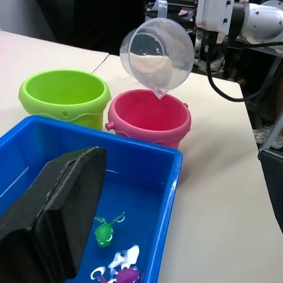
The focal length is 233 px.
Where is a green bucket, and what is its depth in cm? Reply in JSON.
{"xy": [63, 95], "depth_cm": 34.2}
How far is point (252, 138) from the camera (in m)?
0.444
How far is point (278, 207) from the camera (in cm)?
8.2
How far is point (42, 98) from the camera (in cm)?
31.7
